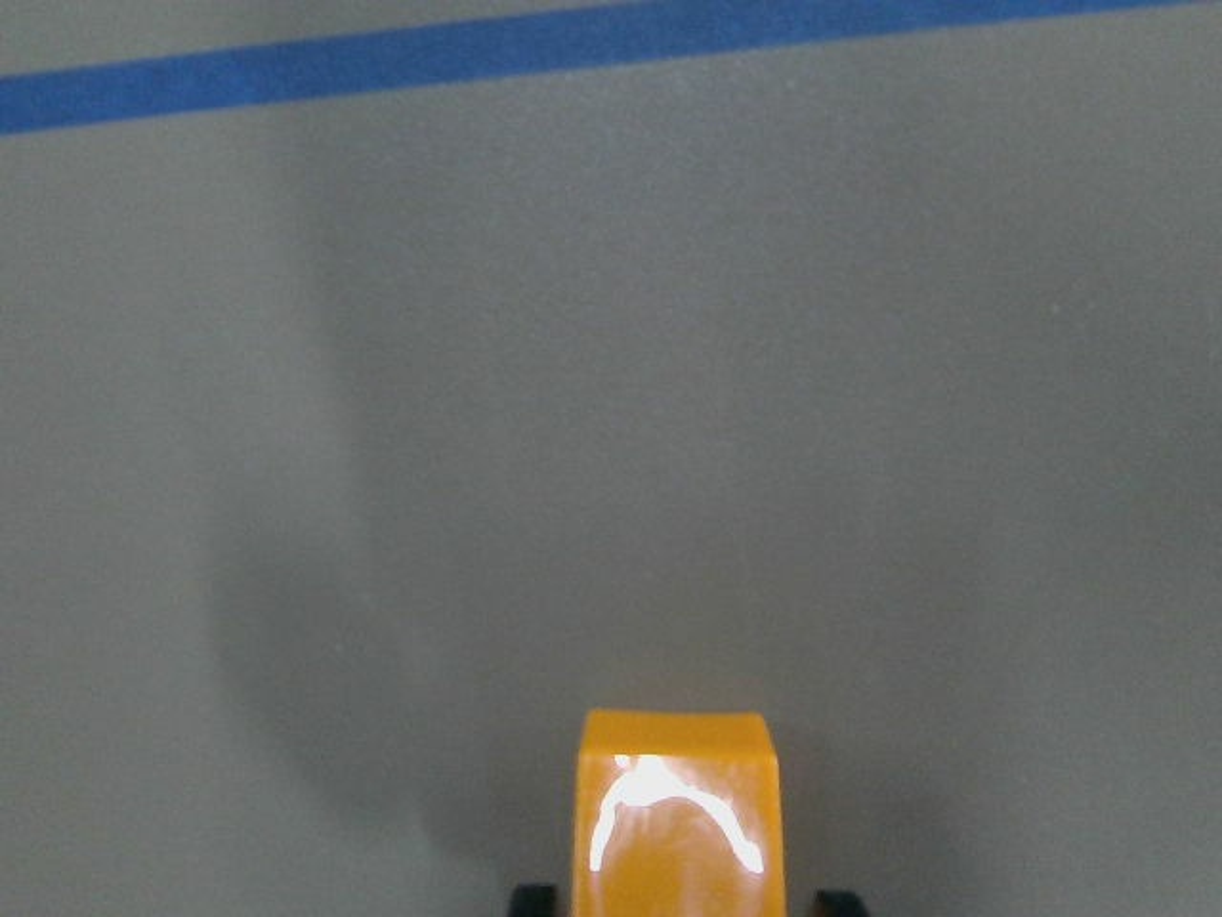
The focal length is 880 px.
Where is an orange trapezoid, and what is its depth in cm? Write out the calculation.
Pixel: (678, 812)
Edges: (573, 813), (781, 813)
Apparent span = 781 - 573 = 208 px
Actual span ≈ 3.2 cm
Distance = focal length × actual span / apparent span = 880 × 3.2 / 208 = 13.5 cm
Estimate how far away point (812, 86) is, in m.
0.15
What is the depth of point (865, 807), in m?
0.15
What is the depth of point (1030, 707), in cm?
15.3
